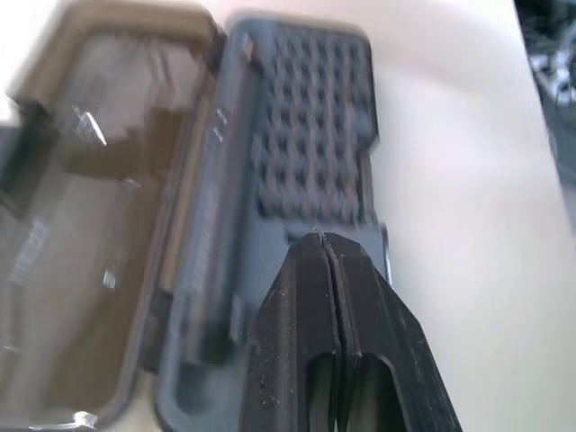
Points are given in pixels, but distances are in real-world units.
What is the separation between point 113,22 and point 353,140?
0.506 feet

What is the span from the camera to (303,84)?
178 mm

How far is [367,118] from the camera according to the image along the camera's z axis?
17.3 cm

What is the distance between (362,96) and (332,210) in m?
0.070

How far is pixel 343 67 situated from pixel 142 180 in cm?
11.7

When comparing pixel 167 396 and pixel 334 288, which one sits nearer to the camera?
pixel 334 288

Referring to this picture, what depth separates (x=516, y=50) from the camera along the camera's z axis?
0.823ft

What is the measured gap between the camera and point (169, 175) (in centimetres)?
16.9

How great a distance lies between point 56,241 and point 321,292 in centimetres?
14.0

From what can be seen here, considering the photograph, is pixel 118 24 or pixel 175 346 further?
pixel 118 24

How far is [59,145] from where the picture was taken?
17.0 centimetres

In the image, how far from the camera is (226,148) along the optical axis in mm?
148

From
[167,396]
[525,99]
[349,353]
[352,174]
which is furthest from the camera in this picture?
[525,99]

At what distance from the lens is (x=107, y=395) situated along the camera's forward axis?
0.415 feet

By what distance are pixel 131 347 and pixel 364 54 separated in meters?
0.182

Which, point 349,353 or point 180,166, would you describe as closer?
point 349,353

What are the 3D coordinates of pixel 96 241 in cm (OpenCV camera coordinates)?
(-8.4, 1.1, 15.5)

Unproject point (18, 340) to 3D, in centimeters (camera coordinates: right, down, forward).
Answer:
(-10.3, 4.7, 13.5)

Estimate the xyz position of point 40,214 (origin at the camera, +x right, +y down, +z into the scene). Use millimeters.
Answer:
(-111, -1, 158)

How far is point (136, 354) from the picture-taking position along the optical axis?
0.435ft

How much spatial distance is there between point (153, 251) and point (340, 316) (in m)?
0.113

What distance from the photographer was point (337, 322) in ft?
0.196

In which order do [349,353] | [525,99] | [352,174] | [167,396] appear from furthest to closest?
[525,99] → [352,174] → [167,396] → [349,353]
